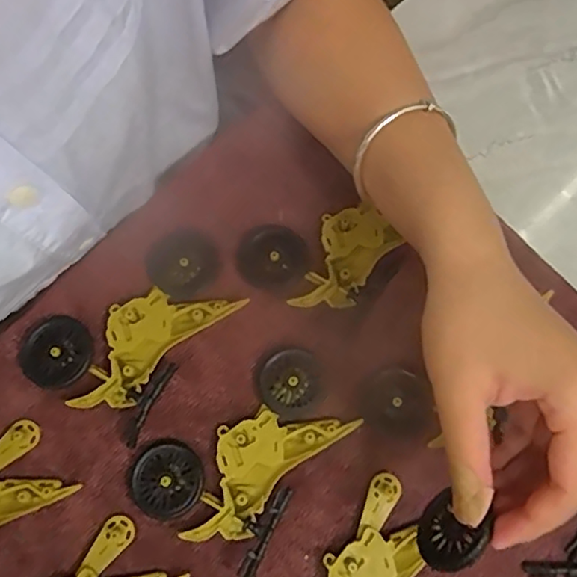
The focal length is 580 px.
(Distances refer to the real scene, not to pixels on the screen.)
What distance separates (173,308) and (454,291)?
15.6 cm

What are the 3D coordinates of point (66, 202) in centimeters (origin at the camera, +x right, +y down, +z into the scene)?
(-9.4, -3.6, 24.6)

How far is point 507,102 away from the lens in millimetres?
367

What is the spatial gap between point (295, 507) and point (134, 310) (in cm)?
13.9

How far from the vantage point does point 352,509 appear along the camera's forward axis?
0.31 m

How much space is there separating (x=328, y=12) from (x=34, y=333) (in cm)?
23.4

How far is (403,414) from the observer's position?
0.32 meters

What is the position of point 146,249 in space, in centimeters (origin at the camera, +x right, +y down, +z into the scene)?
(-8.1, -2.3, 33.5)

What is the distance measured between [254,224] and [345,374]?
0.331 ft

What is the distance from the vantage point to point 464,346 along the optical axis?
0.773 feet

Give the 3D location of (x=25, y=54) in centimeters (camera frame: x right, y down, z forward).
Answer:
(-9.1, -8.2, 20.3)

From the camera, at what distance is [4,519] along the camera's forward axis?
0.30m

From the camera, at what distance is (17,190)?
22.8 centimetres

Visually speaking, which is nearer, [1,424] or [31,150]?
[31,150]

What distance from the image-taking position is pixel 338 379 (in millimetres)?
321

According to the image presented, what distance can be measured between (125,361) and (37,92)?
0.15 metres

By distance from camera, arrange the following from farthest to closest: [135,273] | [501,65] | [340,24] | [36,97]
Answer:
1. [501,65]
2. [135,273]
3. [340,24]
4. [36,97]

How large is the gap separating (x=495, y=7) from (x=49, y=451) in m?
0.38

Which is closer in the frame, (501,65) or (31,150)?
(31,150)

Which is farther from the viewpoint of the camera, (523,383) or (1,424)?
(1,424)

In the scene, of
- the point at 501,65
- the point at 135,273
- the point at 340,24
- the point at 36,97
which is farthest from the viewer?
the point at 501,65

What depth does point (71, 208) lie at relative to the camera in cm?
24.9

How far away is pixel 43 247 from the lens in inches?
9.84
